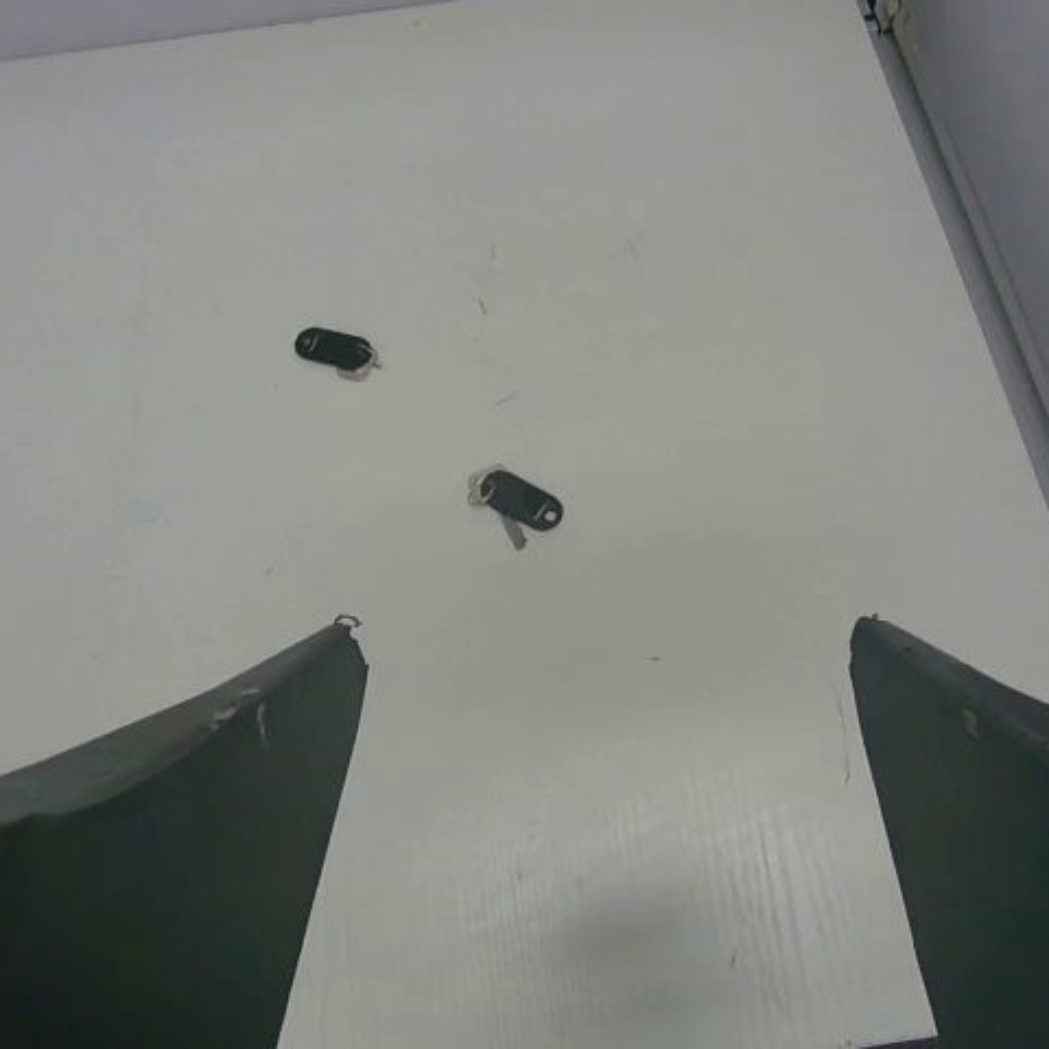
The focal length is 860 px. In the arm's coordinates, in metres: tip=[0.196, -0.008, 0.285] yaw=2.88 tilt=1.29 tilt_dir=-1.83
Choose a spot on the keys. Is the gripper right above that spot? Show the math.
Keys: at (523, 503)
Spot straight below the gripper: (633, 805)
Error right in the image ≈ -0.056 m
Error up in the image ≈ 0.156 m
Image right, in the arm's axes = (cos(yaw), sin(yaw)) = (cos(2.88), sin(2.88)) = (-0.966, 0.259)
Image up, in the arm's axes = (-sin(yaw), cos(yaw)) = (-0.259, -0.966)
Move = error right · image right + error up · image up = -0.056 · (-0.966, 0.259) + 0.156 · (-0.259, -0.966) = (0.014, -0.165) m
Goal = tip + move = (0.196, -0.008) + (0.014, -0.165) = (0.210, -0.173) m
Length of the move = √(0.014² + (-0.165)²) = 0.166 m
Lined up (within 0.02 m)? 0.166 ≥ 0.02, so no
